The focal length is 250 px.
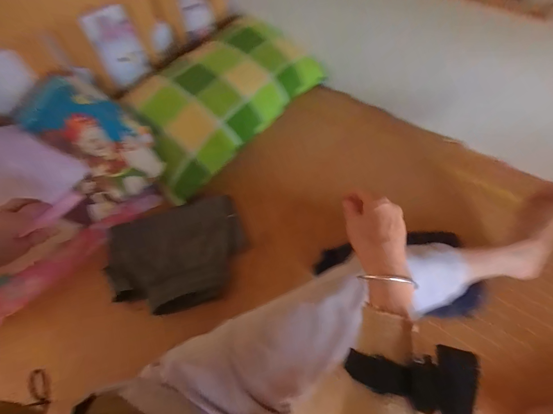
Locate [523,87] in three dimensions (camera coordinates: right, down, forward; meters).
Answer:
(0.946, -0.459, 0.962)

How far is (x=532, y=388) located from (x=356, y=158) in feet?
2.730

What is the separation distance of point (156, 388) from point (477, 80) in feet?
4.444

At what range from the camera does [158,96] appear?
0.629m

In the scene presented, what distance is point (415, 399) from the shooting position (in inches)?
8.13

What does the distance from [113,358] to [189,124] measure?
56.3 centimetres

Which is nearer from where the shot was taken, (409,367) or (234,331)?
(409,367)

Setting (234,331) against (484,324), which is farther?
(484,324)

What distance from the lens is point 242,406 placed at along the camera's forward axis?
1.137ft

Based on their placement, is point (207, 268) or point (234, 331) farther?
point (207, 268)

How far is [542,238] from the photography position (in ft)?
1.727

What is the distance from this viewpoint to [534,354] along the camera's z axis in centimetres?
51.3

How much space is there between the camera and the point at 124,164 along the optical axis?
588mm

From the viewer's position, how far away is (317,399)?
472 mm

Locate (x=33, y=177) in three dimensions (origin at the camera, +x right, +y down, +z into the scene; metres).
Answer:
(-0.511, -0.063, 0.528)

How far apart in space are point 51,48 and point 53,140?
9.70 inches

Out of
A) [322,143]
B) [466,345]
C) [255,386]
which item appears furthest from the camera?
[322,143]

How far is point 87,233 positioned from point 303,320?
1.770 feet

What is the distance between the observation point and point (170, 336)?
1.775 ft

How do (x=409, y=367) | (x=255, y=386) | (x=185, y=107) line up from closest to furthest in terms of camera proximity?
(x=409, y=367)
(x=255, y=386)
(x=185, y=107)

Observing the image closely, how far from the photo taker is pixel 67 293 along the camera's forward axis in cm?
56.7

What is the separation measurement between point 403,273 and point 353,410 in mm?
130

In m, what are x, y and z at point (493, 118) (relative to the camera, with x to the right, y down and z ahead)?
(0.915, -0.375, 1.056)
